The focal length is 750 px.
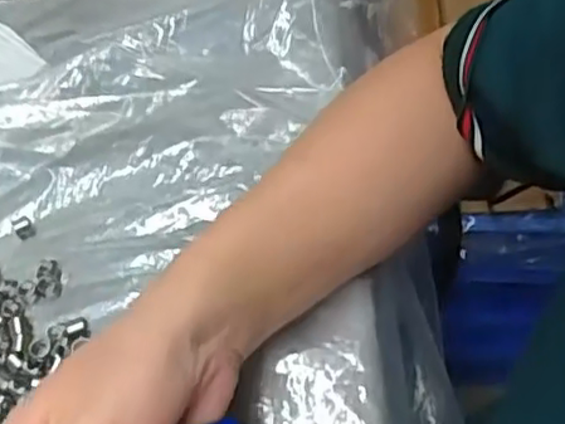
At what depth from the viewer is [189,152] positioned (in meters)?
0.421

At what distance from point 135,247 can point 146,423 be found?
14.6 centimetres

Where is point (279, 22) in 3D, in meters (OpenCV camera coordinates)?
(-0.002, -0.117, 0.453)

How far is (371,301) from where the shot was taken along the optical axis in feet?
1.216

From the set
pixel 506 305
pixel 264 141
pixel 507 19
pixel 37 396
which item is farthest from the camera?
pixel 506 305

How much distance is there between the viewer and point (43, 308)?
37.6 cm

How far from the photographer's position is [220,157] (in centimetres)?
41.9

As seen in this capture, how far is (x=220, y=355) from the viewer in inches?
11.62

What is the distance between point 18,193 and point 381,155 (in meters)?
0.202

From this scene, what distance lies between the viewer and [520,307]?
90.9 cm

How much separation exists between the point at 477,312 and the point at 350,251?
624 millimetres

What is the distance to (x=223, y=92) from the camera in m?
0.419

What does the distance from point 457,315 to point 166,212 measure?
613 mm

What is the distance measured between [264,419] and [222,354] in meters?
0.057

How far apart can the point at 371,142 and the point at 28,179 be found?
19.3 centimetres

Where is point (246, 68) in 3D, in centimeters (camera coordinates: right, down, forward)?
(-2.2, -8.6, 44.3)

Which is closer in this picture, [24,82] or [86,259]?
[86,259]

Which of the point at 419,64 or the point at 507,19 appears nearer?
the point at 507,19

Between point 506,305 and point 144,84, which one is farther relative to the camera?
point 506,305

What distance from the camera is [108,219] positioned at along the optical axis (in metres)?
0.401

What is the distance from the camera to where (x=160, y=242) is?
392 millimetres

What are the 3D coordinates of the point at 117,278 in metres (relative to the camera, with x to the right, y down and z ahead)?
(-0.083, 0.033, 0.381)

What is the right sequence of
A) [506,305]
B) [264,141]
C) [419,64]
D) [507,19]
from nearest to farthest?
[507,19], [419,64], [264,141], [506,305]
